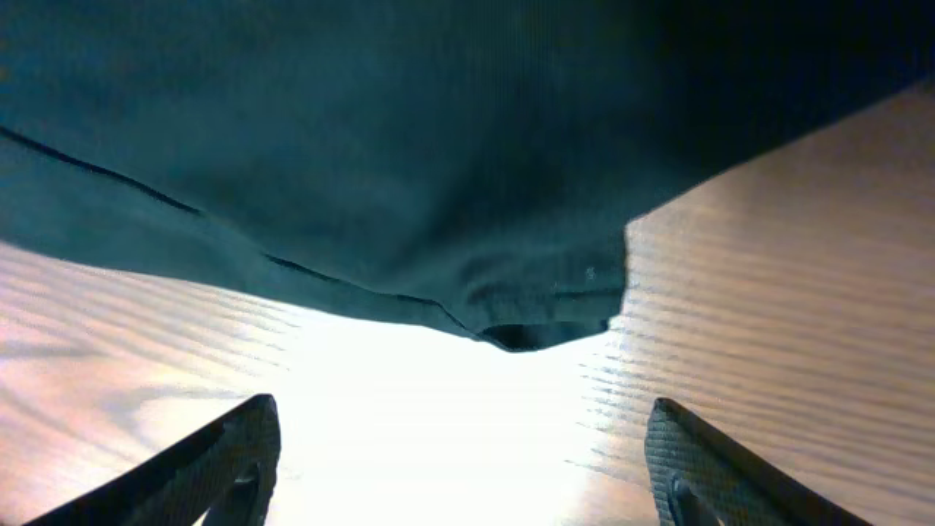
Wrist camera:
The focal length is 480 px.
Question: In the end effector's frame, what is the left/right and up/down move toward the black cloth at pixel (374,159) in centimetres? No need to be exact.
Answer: Left 3 centimetres and up 4 centimetres.

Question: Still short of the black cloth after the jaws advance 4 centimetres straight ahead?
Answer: Yes.

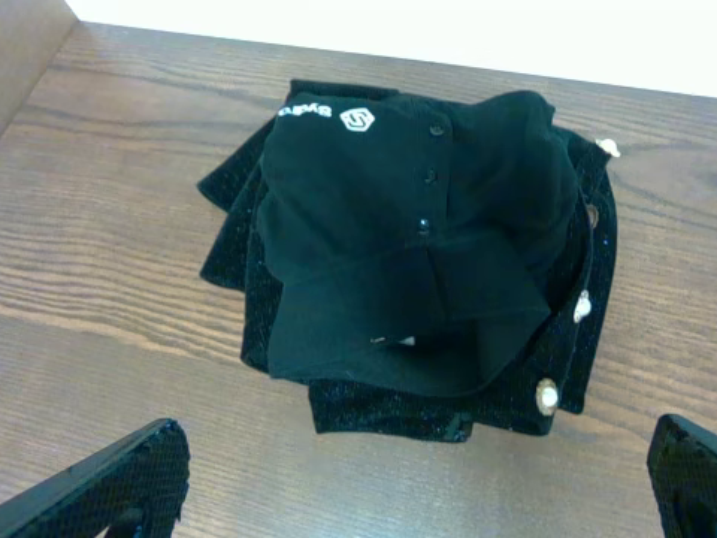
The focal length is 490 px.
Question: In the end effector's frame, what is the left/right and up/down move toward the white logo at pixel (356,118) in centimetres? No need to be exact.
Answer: Left 4 centimetres and up 2 centimetres.

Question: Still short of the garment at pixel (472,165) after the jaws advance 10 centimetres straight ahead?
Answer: Yes.

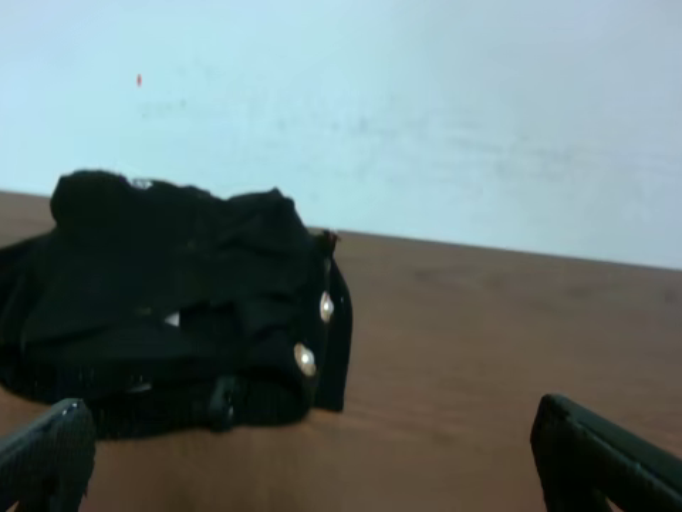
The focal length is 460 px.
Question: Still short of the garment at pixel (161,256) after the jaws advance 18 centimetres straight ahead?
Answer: Yes.

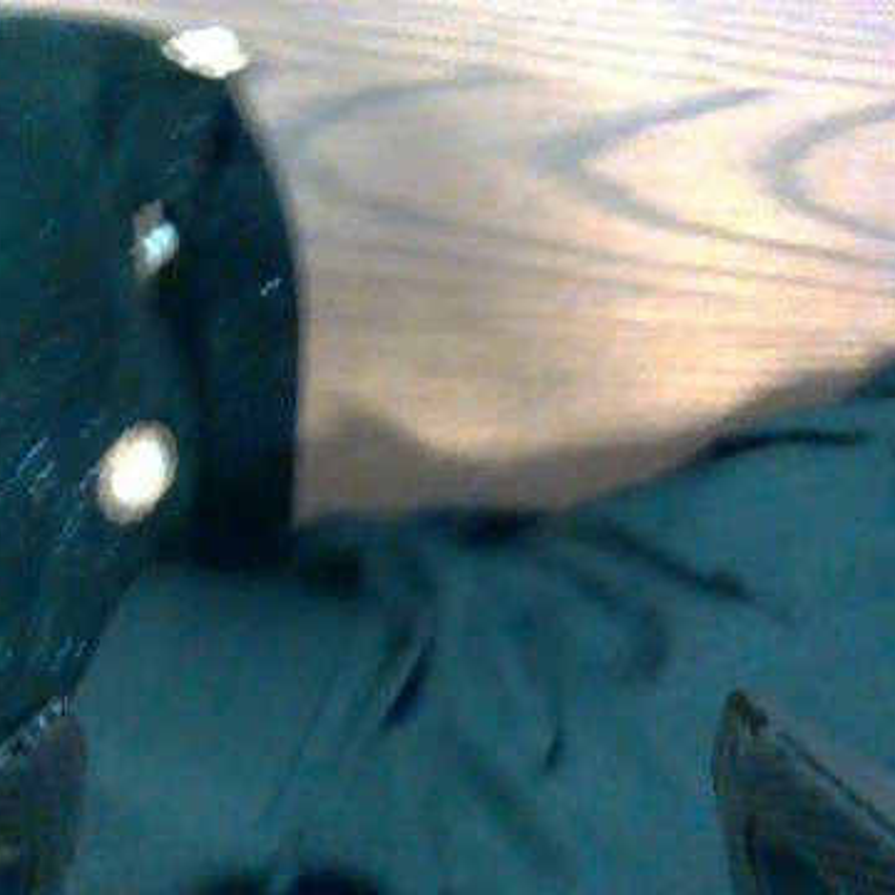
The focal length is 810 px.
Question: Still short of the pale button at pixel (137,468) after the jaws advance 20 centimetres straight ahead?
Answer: No.

